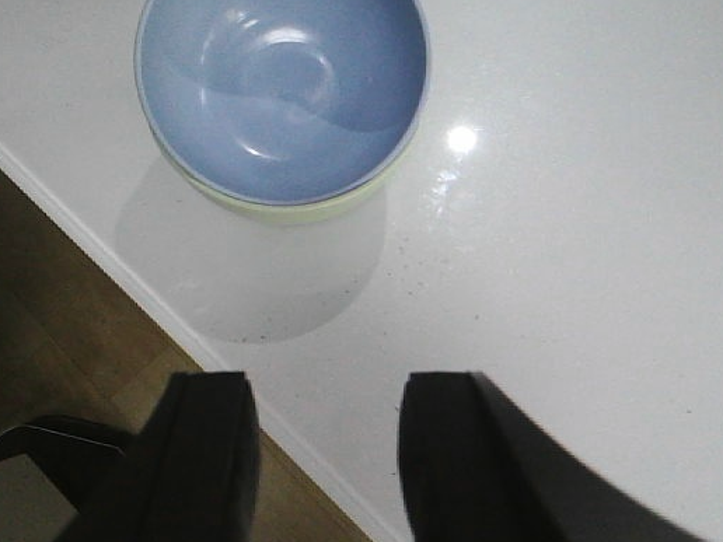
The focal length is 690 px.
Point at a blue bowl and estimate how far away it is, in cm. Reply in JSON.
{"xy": [280, 39], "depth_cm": 37.1}
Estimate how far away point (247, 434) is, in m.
0.100
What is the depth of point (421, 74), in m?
0.321
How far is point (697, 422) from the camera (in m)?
0.328
